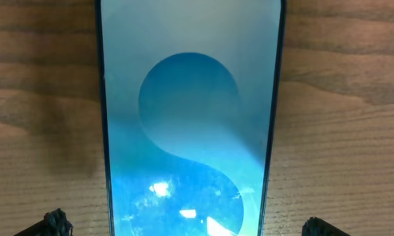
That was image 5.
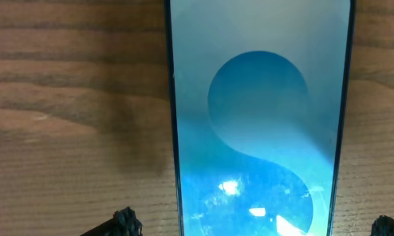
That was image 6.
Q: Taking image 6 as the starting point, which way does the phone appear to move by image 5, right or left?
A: left
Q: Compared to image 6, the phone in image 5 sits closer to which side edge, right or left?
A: left
